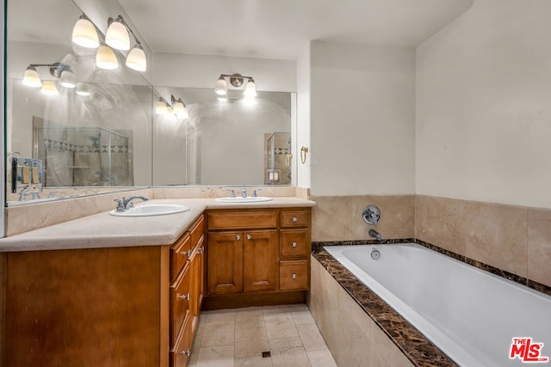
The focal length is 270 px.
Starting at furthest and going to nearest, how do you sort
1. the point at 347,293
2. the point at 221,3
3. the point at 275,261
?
the point at 275,261 > the point at 221,3 > the point at 347,293

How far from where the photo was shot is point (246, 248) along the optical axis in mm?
2203

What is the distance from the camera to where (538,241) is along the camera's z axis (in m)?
1.45

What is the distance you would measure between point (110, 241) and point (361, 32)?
2.35 metres

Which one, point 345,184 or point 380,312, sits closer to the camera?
point 380,312

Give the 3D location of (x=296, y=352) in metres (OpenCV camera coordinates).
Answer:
(0.14, 1.10, 1.73)

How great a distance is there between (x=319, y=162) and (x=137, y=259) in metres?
1.68

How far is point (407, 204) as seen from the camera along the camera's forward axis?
2492mm

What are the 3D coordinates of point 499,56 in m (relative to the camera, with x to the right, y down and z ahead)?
(1.40, -0.80, 1.67)

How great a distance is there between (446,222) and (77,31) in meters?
2.77

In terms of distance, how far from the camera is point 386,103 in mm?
2447

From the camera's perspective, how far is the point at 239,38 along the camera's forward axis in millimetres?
2350

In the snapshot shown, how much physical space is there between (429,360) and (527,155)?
1334 mm

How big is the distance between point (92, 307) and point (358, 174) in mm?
2098

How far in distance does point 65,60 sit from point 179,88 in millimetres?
1309

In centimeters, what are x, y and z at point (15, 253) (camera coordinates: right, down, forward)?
(-98, 27, 101)

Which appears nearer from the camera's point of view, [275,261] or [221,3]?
[221,3]

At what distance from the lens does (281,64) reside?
279 cm

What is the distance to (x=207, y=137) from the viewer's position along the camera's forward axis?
8.84 feet

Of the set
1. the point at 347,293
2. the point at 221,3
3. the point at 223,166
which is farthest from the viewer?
the point at 223,166

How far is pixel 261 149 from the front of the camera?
2.76 metres

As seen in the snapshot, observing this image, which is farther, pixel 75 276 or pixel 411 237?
pixel 411 237

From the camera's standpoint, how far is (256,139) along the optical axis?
2.76m
